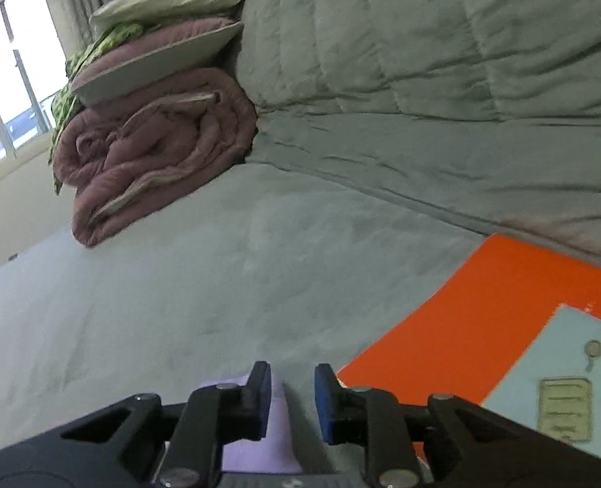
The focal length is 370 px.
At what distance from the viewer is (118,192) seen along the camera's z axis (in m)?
0.763

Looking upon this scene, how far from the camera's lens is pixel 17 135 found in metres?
1.961

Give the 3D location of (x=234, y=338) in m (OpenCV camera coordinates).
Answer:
(-0.050, 0.072, 0.274)

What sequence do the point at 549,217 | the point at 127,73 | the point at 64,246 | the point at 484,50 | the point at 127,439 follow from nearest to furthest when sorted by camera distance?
1. the point at 127,439
2. the point at 549,217
3. the point at 484,50
4. the point at 127,73
5. the point at 64,246

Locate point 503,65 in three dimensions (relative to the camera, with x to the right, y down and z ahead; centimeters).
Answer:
(16.1, -14.6, 24.1)

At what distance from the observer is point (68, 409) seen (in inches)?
10.11

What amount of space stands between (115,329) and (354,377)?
0.275m

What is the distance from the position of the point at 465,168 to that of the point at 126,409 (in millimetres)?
297

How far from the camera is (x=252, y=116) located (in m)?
0.847

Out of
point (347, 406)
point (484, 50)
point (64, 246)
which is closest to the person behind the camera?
point (347, 406)

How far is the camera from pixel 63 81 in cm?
201.6

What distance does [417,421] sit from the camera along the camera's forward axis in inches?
2.97

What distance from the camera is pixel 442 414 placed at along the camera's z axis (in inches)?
2.79

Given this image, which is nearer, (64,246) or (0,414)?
(0,414)

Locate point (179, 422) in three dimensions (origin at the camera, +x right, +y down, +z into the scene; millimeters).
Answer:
(-25, 37, 69)

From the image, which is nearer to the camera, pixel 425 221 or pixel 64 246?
pixel 425 221

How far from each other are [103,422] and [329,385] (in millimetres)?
60

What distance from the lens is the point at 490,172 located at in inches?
10.35

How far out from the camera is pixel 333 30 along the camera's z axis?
1.430ft

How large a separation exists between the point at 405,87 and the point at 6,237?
2634 mm

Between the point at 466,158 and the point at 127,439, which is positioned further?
the point at 466,158

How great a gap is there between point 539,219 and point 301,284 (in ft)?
0.626

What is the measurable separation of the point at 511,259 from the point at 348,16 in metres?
0.351
